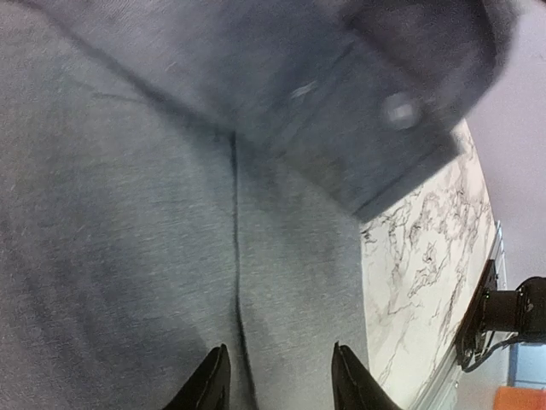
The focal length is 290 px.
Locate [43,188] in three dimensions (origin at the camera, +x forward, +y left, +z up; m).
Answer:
(0.089, 0.094, 0.009)

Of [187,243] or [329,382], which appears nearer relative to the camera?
[187,243]

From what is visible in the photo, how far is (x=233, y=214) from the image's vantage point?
0.136 metres

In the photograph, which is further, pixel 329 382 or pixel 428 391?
pixel 428 391

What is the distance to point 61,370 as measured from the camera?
0.270ft

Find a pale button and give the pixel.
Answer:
(399, 109)

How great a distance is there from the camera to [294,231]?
0.155 m

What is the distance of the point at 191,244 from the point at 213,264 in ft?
0.045

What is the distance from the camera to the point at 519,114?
0.337 meters

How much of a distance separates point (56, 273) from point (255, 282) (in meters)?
0.091

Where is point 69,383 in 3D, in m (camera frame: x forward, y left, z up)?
(0.083, 0.087, -0.071)

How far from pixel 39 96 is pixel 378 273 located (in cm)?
23.1

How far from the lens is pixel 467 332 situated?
0.292 meters

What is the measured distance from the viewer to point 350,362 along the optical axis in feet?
0.252

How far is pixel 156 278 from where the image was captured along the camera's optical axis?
0.112 metres

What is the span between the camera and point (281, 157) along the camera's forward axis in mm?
155

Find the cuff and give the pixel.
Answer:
[340, 145]

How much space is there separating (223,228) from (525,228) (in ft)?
1.910

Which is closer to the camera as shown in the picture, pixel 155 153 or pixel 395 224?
pixel 155 153
